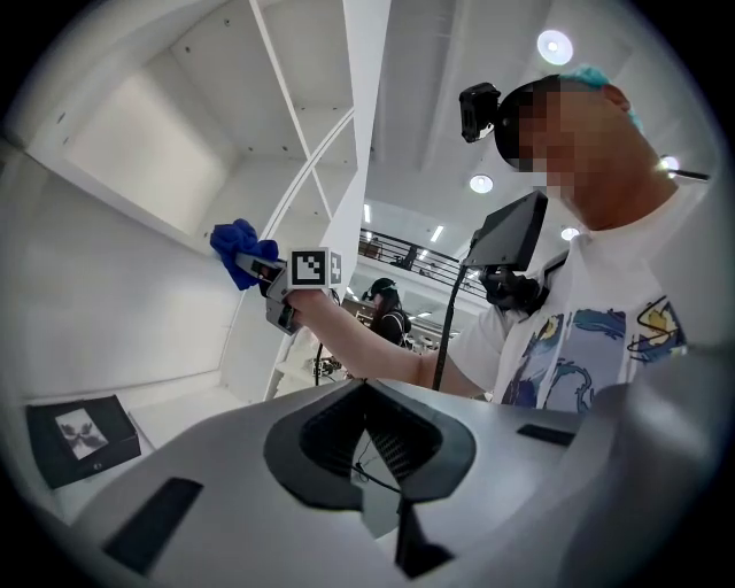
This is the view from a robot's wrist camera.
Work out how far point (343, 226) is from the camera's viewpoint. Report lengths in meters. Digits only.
1.60
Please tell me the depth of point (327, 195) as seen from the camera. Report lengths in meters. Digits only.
0.67
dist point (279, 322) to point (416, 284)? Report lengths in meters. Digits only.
4.60
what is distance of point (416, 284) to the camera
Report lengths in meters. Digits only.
4.61
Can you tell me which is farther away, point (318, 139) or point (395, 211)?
point (395, 211)
